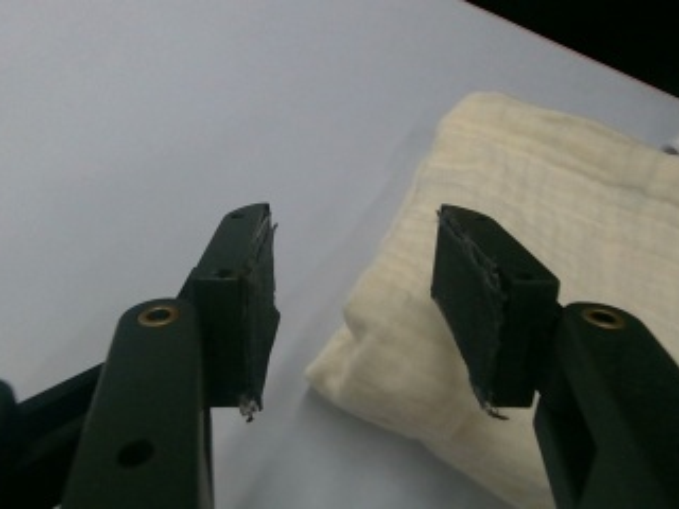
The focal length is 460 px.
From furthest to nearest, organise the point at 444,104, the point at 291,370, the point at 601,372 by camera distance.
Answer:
the point at 444,104 > the point at 291,370 > the point at 601,372

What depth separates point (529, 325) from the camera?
8.0 centimetres

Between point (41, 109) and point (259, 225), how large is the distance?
0.513 ft

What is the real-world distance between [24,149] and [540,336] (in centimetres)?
20.0

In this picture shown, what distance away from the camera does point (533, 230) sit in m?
0.171

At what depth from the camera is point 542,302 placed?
3.11 inches

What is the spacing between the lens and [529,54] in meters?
0.255

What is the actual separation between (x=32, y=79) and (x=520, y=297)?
0.741 ft

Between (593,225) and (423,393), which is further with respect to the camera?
(593,225)

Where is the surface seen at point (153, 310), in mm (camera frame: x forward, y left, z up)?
(76, 31, -9)

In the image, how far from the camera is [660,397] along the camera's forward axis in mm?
60

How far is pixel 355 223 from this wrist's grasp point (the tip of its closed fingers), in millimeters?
68

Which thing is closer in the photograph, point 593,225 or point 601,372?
point 601,372

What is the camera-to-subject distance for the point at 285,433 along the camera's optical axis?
134mm

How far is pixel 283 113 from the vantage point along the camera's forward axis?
20.7 cm

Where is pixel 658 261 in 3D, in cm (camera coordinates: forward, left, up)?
(16.8, -11.5, -0.3)

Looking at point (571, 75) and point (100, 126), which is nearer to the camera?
point (100, 126)

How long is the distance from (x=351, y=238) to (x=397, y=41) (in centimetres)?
13.2

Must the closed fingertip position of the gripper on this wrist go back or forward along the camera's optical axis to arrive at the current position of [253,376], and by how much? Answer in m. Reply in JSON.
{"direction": "back", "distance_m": 0.028}

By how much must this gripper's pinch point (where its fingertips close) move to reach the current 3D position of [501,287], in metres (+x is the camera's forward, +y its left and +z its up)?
(-0.030, -0.022, -0.004)

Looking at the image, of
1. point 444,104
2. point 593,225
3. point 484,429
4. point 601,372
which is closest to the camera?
point 601,372

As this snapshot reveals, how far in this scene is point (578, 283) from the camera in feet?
0.530

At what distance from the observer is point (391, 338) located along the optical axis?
11.9 cm

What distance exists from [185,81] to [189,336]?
0.176 meters

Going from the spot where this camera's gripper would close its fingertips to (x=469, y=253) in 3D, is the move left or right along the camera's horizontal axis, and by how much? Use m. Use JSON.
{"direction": "right", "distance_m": 0.020}

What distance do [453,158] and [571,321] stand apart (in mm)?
120

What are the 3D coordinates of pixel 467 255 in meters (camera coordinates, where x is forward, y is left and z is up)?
(0.096, -0.026, 0.000)
